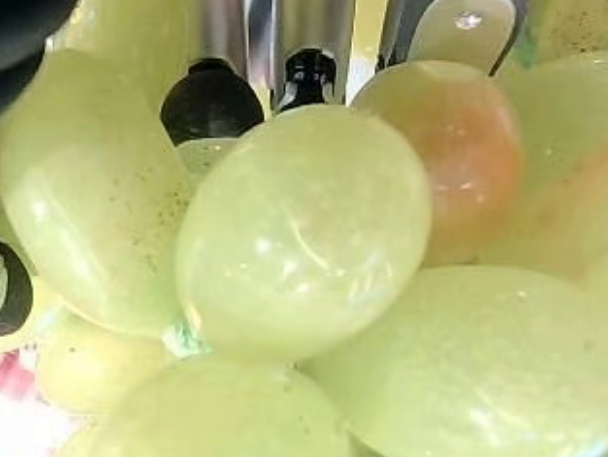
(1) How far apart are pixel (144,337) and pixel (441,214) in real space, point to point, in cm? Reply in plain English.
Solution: As the crow flies, pixel (144,337) to pixel (441,214) is 4.2 cm.
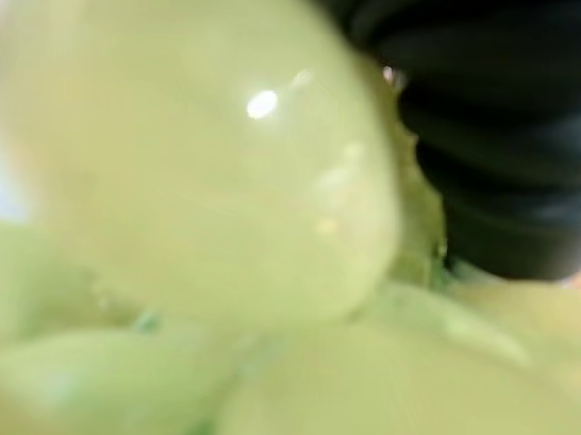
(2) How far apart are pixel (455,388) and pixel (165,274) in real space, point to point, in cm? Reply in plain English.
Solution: As the crow flies, pixel (455,388) to pixel (165,274) is 8.7 cm.
